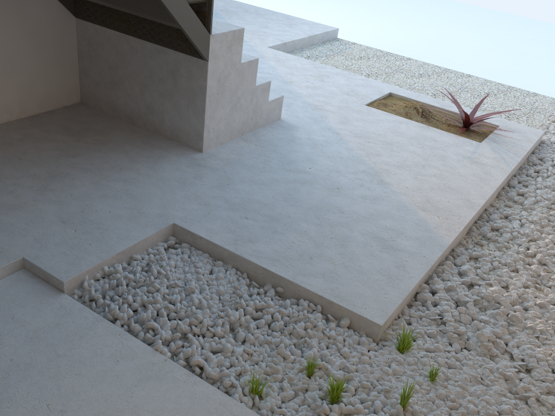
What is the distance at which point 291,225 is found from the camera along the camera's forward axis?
10.2 feet

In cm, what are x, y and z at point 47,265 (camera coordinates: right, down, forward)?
(-103, 25, 251)

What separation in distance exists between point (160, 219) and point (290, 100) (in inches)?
88.3

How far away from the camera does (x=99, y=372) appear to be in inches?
81.9

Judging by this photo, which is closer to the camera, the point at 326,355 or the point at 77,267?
the point at 326,355

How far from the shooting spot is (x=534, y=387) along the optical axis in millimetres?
2373

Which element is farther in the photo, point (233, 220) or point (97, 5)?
point (97, 5)

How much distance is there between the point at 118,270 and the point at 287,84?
3079 mm

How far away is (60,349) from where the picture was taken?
216cm

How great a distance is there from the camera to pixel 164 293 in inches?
100.0

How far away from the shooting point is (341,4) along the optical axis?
1324 cm

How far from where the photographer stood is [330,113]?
186 inches

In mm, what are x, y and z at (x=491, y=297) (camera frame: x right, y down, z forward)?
(1068, 447, 2856)

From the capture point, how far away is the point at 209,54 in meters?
3.45

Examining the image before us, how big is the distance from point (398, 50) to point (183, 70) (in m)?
7.33

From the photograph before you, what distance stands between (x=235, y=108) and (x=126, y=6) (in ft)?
3.07

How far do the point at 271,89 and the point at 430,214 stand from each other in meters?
2.17

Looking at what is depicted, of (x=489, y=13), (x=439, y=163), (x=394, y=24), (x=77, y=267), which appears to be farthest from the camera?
(x=489, y=13)

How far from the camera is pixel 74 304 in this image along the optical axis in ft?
7.85

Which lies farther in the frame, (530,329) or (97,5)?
(97,5)

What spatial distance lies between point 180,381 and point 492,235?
2.21 metres

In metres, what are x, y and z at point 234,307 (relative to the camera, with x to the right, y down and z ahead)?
(-0.19, 0.44, 2.54)

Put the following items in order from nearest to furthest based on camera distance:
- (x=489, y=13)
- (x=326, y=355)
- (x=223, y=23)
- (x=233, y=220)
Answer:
(x=326, y=355) → (x=233, y=220) → (x=223, y=23) → (x=489, y=13)
